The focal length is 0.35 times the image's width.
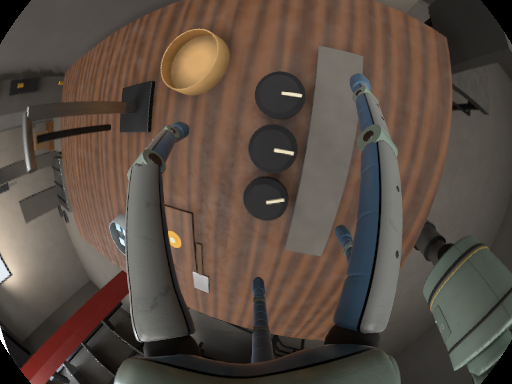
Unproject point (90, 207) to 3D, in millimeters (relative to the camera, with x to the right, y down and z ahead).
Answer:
(-840, 79, 625)

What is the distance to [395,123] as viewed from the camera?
266mm

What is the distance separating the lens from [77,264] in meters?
3.49

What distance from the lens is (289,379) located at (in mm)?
17

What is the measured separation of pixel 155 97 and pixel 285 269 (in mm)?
569

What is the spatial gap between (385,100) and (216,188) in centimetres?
42.0

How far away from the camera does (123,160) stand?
45.9 cm

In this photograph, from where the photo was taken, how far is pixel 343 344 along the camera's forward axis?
0.079 feet

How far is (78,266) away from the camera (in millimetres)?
3523

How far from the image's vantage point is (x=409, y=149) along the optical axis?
10.71 inches

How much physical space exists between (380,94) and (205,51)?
15.13 inches

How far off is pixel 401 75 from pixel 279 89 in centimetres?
27.6

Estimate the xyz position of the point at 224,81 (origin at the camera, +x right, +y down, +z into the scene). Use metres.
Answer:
(-0.067, -0.233, 0.323)

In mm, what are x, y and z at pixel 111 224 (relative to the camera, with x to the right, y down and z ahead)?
(-566, 127, 530)

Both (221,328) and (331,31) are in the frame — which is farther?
(221,328)

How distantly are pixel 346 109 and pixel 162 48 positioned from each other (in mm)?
476

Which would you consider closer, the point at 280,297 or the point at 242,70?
the point at 242,70

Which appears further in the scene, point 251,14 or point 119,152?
point 119,152

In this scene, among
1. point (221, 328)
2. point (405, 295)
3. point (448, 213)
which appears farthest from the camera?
point (221, 328)

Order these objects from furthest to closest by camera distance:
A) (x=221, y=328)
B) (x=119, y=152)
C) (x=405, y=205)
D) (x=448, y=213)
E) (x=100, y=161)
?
(x=221, y=328) > (x=448, y=213) > (x=100, y=161) > (x=119, y=152) > (x=405, y=205)

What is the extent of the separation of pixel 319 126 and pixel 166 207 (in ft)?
1.41

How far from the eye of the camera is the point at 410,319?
137.3 centimetres

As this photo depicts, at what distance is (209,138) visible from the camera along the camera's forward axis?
1.218ft
